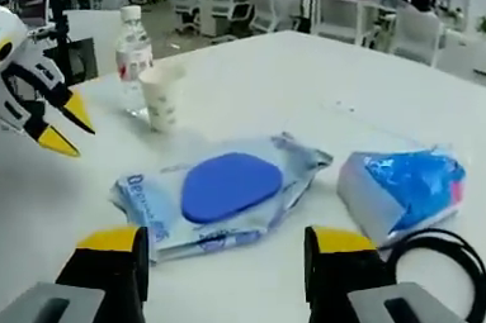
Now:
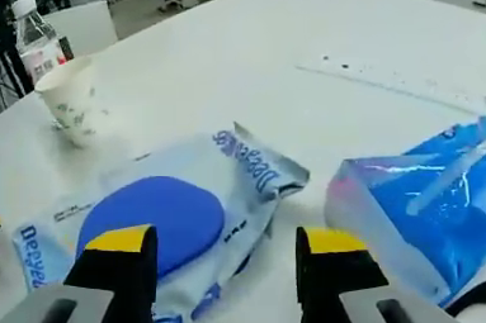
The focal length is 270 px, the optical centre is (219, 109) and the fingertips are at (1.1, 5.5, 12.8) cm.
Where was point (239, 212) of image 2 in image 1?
[291, 176]
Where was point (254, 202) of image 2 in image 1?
[302, 170]
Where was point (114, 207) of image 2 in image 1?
[210, 168]
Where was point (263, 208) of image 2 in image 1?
[307, 173]
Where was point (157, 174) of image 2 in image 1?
[238, 151]
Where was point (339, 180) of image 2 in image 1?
[349, 164]
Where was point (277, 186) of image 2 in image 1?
[316, 162]
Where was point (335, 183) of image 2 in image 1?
[346, 165]
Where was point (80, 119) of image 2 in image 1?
[171, 111]
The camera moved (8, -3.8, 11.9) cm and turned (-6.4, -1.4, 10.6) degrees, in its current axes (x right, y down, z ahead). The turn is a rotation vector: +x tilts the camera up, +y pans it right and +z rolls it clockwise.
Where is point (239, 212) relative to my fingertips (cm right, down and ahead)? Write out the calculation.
In image 1: (291, 176)
Lens distortion: small
Without the rotation = (291, 176) rotated by (6.4, 1.4, -10.6) degrees = (305, 131)
Parallax in y = 131 - 212 = -81 px
Pixels from centre = 131 - 109 = 22 px
Depth = (focal length · move down - pixels from centre · move ahead) / parallax = (270 · (-3.8) - 22 · 11.9) / (-81) = (-1026 - 261.8) / (-81) = -1287.8 / (-81) = 15.9 cm
Right of the camera ≈ 1.2 cm
Down from the camera ≈ 6.4 cm
Offset = (right, down, depth) - fingertips = (1.2, 6.4, 15.9) - (1.1, 5.5, 12.8) = (0.1, 0.9, 3.1) cm
Between the fingers? no
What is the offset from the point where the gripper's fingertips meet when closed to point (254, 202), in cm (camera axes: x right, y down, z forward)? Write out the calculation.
In image 1: (302, 170)
Lens distortion: small
Without the rotation = (302, 170) rotated by (6.4, 1.4, -10.6) degrees = (315, 123)
Parallax in y = 123 - 202 = -79 px
Pixels from centre = 123 - 109 = 14 px
Depth = (focal length · move down - pixels from centre · move ahead) / parallax = (270 · (-3.8) - 14 · 11.9) / (-79) = (-1026 - 166.6) / (-79) = -1192.6 / (-79) = 15.1 cm
Right of the camera ≈ 2.1 cm
Down from the camera ≈ 5.5 cm
Offset = (right, down, depth) - fingertips = (2.1, 5.5, 15.1) - (1.1, 5.5, 12.8) = (1.0, 0.0, 2.3) cm
Between the fingers? no
